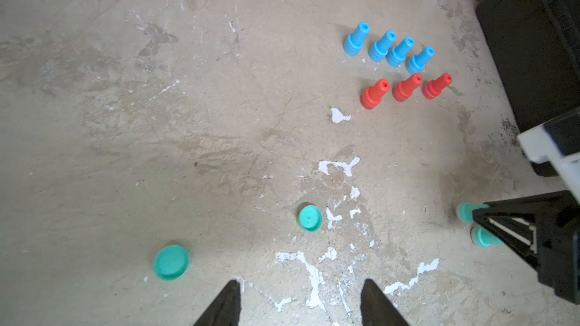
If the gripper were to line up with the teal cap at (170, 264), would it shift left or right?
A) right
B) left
B) left

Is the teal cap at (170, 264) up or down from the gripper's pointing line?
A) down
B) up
A) down

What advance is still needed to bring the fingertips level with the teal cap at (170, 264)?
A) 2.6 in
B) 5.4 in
A) 2.6 in

